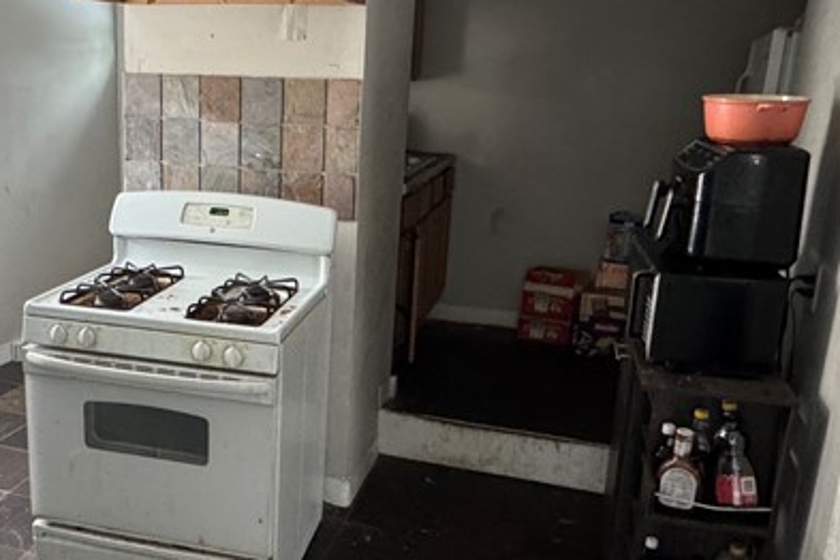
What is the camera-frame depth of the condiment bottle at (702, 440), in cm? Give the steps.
Edge pixels: (704, 404), (704, 476)
True span across the line of sight ≈ 21.1 cm
Span in the image = 476 - 404 = 72 px
Focal length ≈ 880 px
Depth = focal length * true span / span in the image = 880 * 21.1 / 72 = 257.9 cm
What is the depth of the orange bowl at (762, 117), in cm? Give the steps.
Edge pixels: (702, 119), (805, 119)
True span across the line of sight ≈ 28.4 cm
Span in the image = 805 - 702 = 103 px
Depth = focal length * true span / span in the image = 880 * 28.4 / 103 = 242.6 cm
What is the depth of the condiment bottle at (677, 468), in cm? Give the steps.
Edge pixels: (682, 426), (674, 510)
True span across the line of sight ≈ 23.4 cm
Span in the image = sqrt((682 - 674)^2 + (510 - 426)^2) = 84 px
Depth = focal length * true span / span in the image = 880 * 23.4 / 84 = 245.1 cm
